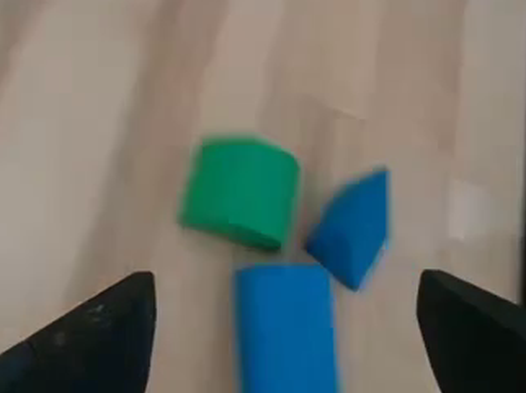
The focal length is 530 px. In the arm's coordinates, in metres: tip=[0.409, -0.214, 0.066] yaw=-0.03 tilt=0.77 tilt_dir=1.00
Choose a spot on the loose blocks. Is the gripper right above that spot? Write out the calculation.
Loose blocks: at (288, 359)
Where the gripper would land: (173, 324)
Offset right in the picture ≈ 0.031 m
Offset up in the picture ≈ -0.011 m
Picture right, in the arm's axes = (cos(yaw), sin(yaw)) = (cos(-0.03), sin(-0.03)) = (1.000, -0.030)
Picture up, in the arm's axes = (-sin(yaw), cos(yaw)) = (0.030, 1.000)
Move = offset right × picture right + offset up × picture up = 0.031 × (1.000, -0.030) + (-0.011) × (0.030, 1.000) = (0.031, -0.012) m
Target = tip + move = (0.409, -0.214) + (0.031, -0.012) = (0.440, -0.226) m
Distance to move = √(0.031² + (-0.012)²) = 0.033 m
Lined up (within 0.02 m)? 0.033 ≥ 0.02, so no
